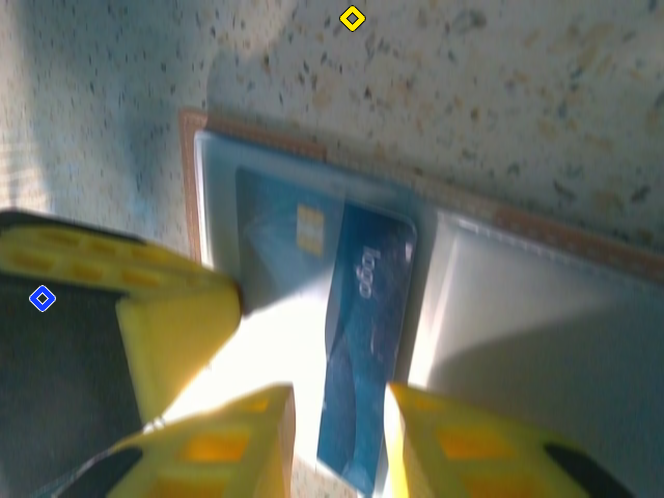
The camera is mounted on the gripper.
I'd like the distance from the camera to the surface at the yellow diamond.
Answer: 84 mm
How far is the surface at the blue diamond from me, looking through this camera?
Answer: 83 mm
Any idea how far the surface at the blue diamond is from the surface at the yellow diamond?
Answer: 87 mm
